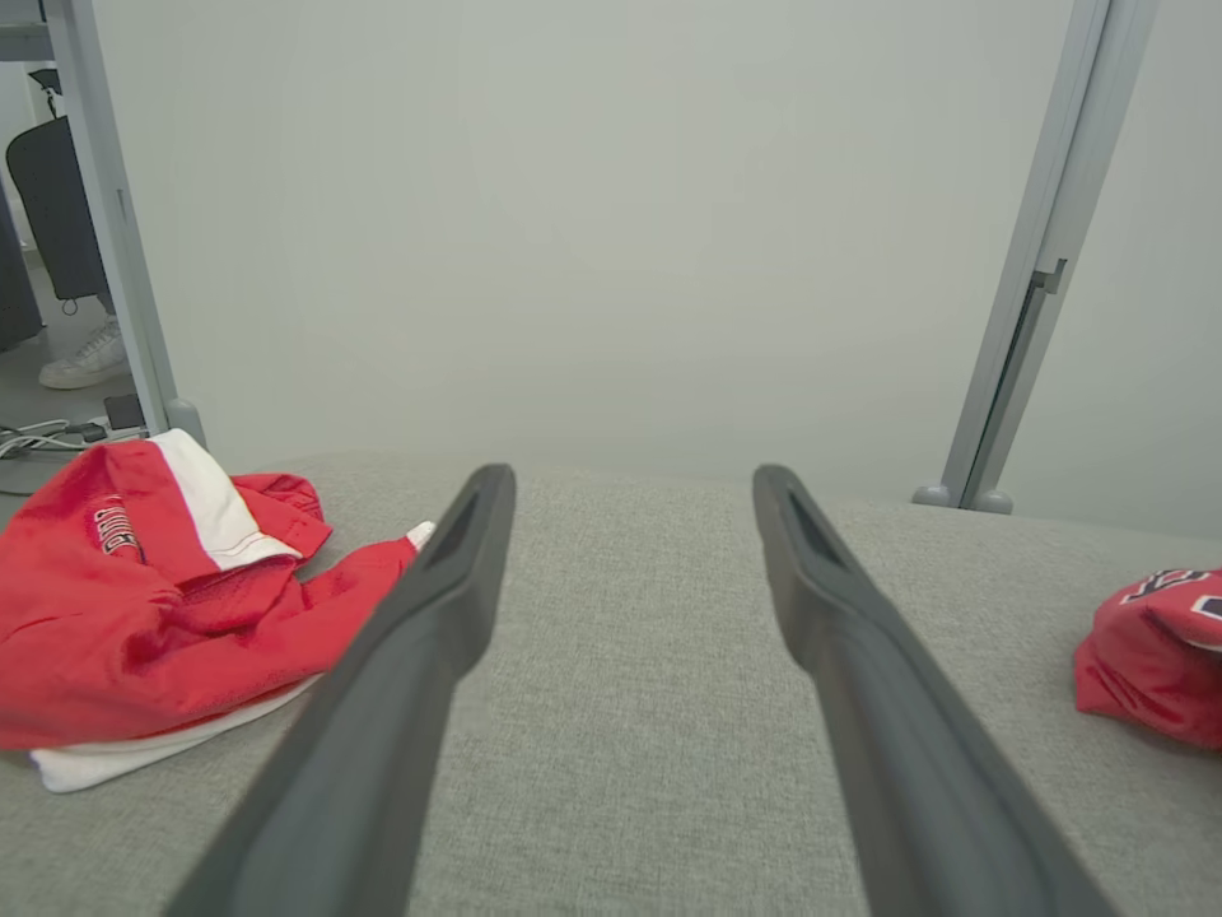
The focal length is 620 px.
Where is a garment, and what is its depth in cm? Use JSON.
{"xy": [136, 619], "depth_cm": 21.1}
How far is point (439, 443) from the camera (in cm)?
77.8
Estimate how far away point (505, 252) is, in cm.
66.6
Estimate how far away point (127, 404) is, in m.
1.189
